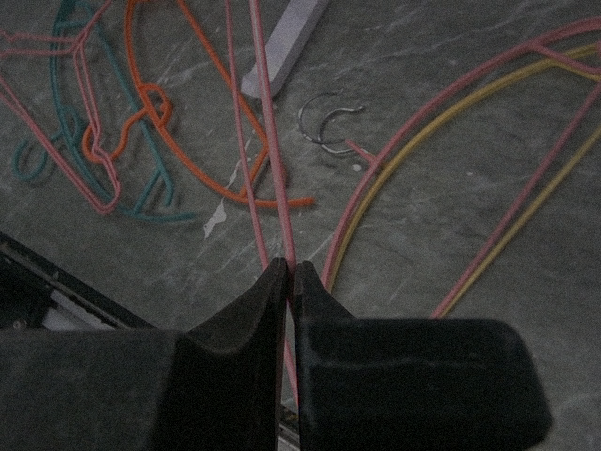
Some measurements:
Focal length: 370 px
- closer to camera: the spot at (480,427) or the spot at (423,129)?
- the spot at (480,427)
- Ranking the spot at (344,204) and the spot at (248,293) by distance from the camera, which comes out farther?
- the spot at (344,204)
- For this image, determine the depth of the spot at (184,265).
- 37.7 cm
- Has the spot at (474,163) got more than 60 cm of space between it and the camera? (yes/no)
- no
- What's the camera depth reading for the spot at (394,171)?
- 33.5 cm
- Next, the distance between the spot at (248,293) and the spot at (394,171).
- 25.8 cm
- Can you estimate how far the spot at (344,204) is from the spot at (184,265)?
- 17.4 cm
